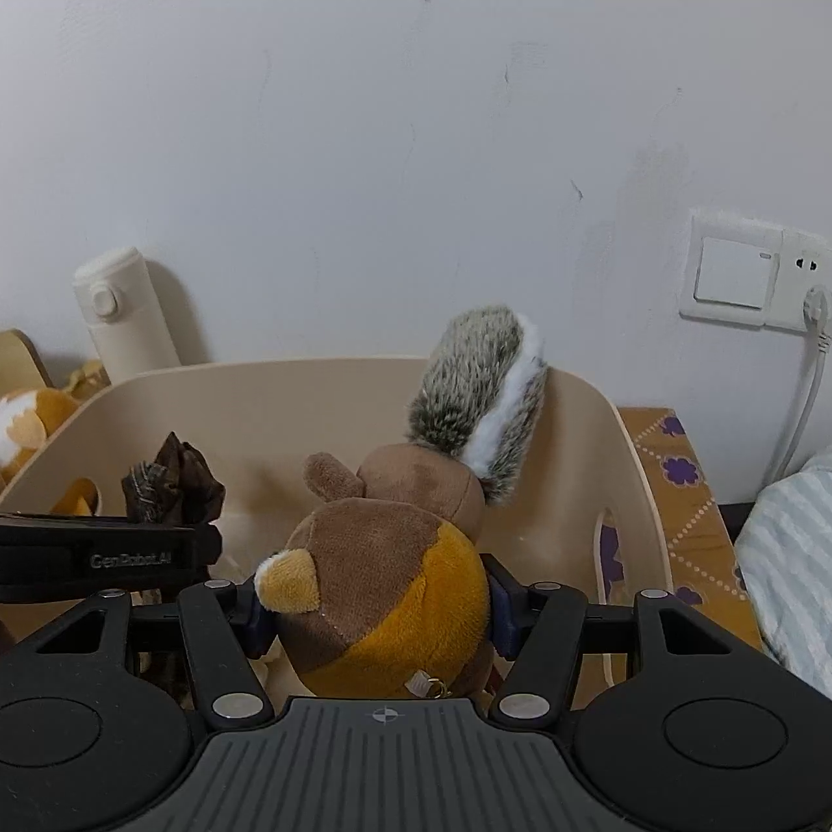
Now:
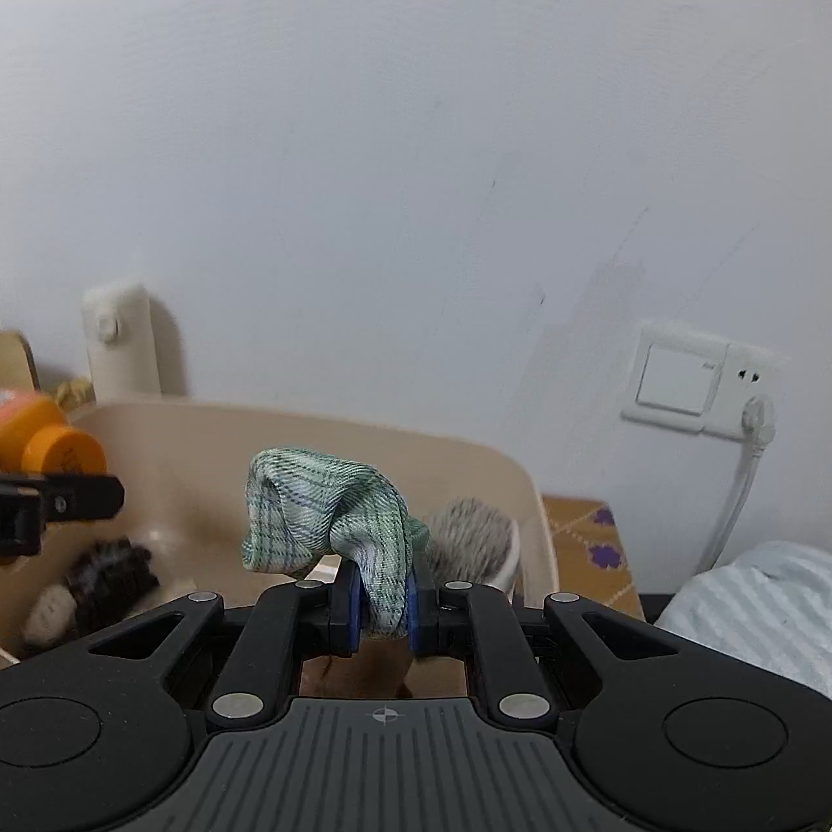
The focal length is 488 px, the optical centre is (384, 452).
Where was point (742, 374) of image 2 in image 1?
[799, 263]
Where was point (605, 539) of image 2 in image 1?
[677, 451]
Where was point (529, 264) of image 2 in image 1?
[560, 158]
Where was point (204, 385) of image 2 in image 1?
[223, 342]
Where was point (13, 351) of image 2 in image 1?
[14, 350]
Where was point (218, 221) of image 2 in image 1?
[205, 166]
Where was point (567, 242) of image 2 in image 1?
[598, 131]
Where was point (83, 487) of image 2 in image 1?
moved
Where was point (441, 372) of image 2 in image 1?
[480, 287]
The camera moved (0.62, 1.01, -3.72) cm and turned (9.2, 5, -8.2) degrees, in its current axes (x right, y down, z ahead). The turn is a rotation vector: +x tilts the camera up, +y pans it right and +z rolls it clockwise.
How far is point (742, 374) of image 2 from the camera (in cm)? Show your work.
Match in image 1: (799, 263)
Lens distortion: too large to triangulate
Estimated depth ≈ 34.4 cm
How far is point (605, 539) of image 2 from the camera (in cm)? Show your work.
Match in image 1: (677, 451)
Lens distortion: too large to triangulate
Estimated depth ≈ 38.3 cm
